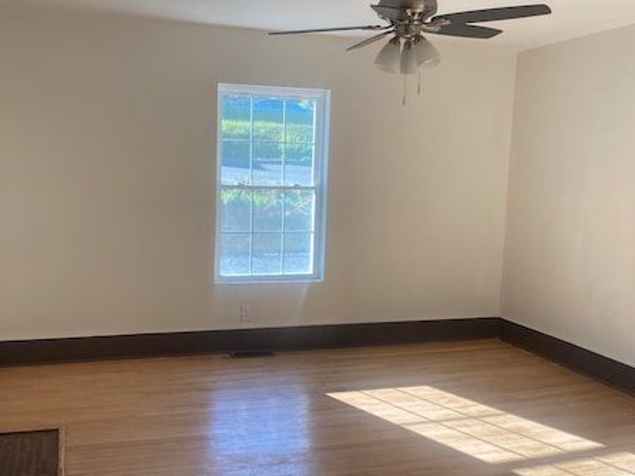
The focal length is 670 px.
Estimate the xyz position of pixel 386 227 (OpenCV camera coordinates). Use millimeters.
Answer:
(572, -87, 5593)

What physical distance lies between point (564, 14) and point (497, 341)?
9.06 ft

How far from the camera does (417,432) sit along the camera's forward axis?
3779 mm

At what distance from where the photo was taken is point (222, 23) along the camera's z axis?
482cm

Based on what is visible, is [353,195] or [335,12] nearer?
[335,12]

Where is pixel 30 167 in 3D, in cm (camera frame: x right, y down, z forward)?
(-203, -50, 466)

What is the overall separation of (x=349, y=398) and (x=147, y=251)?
187 centimetres

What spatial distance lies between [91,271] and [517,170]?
3.60 metres

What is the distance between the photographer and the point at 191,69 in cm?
492

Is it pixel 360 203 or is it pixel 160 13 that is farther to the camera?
pixel 360 203

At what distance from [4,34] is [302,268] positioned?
108 inches

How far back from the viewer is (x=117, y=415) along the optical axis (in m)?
3.84

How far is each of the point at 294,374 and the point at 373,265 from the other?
4.22 ft

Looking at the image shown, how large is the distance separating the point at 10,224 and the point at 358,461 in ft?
9.74

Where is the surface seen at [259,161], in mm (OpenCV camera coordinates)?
(-455, -597, 5255)

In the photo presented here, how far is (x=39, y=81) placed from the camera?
4.61 m

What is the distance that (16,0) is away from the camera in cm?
428

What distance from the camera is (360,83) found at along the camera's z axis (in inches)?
212

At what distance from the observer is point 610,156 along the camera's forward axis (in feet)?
15.8

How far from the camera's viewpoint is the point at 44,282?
475 centimetres
